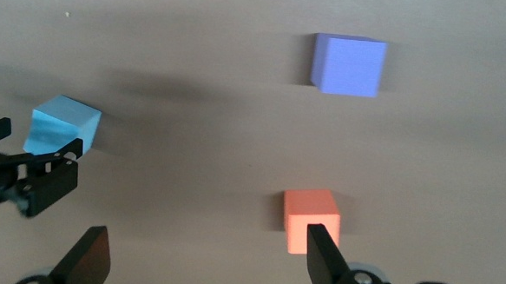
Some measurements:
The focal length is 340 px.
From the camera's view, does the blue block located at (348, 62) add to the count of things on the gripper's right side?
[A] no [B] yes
[B]
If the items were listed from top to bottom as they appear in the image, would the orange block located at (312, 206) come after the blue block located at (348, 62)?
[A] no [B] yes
[B]
